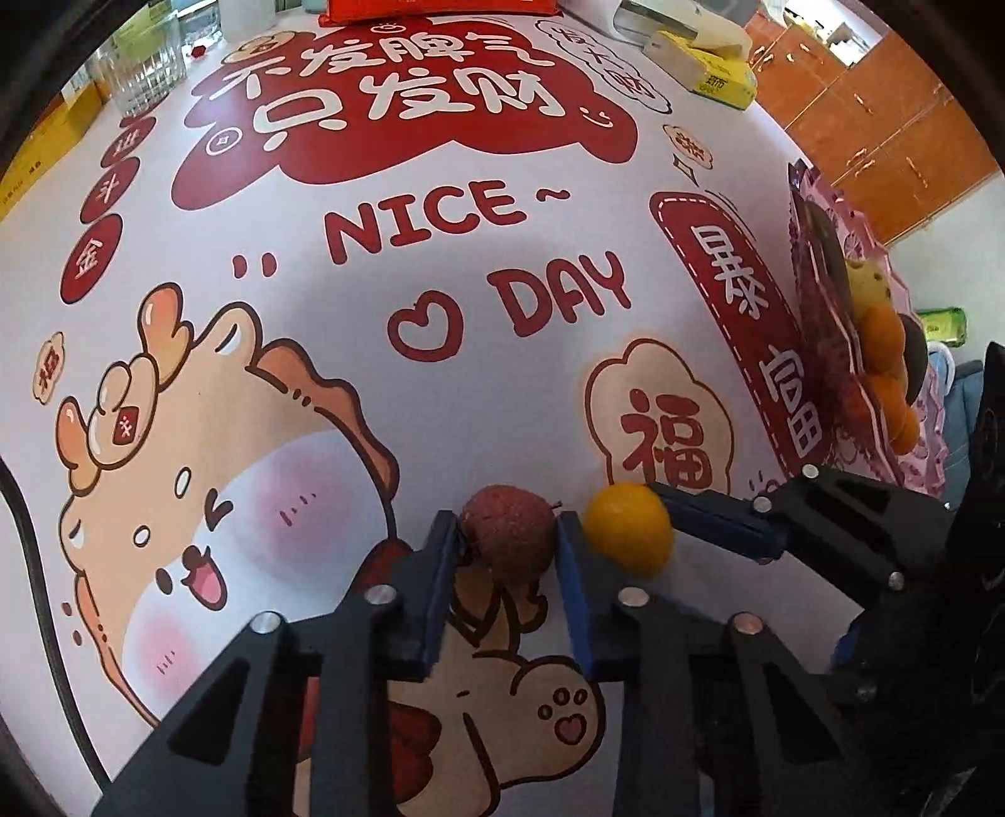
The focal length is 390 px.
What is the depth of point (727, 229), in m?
0.21
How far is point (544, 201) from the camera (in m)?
0.17
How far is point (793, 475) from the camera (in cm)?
17.6
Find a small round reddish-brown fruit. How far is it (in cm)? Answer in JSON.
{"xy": [507, 523], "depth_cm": 11.1}
